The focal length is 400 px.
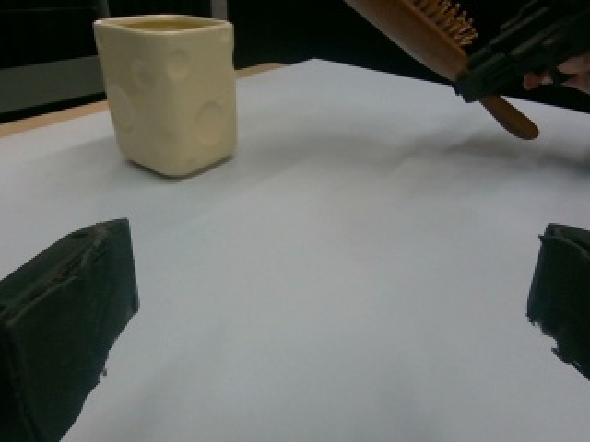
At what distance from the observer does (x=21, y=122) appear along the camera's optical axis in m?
0.473

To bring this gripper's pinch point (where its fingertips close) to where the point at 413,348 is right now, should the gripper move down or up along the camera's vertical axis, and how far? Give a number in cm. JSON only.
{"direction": "down", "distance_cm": 5.4}

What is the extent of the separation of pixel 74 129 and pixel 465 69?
374mm

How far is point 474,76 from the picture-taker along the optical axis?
320 millimetres

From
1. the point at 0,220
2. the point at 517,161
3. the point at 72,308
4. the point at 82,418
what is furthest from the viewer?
the point at 517,161

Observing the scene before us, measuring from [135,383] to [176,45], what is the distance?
21.1 centimetres

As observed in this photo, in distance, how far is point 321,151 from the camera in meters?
0.385

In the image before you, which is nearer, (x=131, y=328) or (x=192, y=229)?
(x=131, y=328)

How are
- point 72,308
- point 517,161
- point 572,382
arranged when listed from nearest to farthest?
point 72,308
point 572,382
point 517,161

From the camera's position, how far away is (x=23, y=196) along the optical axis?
29.5cm

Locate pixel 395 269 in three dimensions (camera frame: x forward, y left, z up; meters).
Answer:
(0.242, -0.061, -0.030)

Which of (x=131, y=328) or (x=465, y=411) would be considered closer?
(x=465, y=411)

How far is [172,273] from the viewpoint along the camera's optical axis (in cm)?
23.0

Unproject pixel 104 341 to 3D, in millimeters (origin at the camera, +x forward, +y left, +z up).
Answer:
(77, 37, -23)

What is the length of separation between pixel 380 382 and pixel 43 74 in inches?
71.78

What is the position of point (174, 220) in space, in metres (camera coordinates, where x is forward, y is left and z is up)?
(0.276, 0.083, 0.001)

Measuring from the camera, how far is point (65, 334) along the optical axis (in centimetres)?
6.6

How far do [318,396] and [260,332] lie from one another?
0.142 feet

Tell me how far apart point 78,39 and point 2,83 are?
337 mm

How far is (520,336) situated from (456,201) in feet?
0.448

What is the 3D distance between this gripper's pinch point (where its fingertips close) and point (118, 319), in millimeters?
57

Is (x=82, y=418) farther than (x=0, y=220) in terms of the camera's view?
No

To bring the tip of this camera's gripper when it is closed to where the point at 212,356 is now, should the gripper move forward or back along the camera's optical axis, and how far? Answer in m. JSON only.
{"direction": "forward", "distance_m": 0.071}

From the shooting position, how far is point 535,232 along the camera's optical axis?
283 millimetres

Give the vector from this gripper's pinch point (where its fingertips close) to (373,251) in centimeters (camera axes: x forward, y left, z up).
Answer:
(14.3, -4.1, -1.2)

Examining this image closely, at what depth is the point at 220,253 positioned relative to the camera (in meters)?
0.249

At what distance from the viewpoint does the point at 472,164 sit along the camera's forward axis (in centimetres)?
37.6
